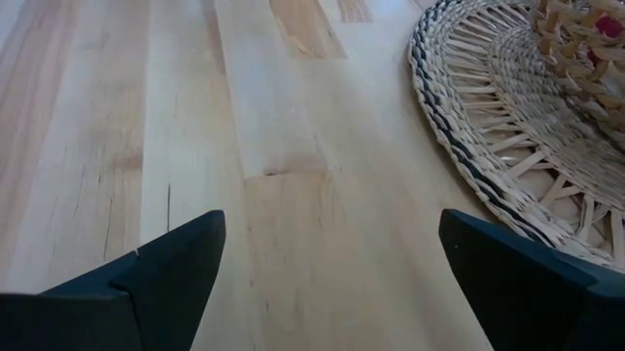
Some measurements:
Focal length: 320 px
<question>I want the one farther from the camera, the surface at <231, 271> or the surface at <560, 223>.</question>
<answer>surface at <560, 223></answer>
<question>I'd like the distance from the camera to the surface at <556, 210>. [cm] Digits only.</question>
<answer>17</answer>
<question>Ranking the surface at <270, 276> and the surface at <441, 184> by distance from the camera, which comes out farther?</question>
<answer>surface at <441, 184></answer>
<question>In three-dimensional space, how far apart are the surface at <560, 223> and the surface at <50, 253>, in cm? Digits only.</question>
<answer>23</answer>
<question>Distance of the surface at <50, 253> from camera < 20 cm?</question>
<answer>yes</answer>
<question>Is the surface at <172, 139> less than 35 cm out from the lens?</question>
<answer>yes</answer>
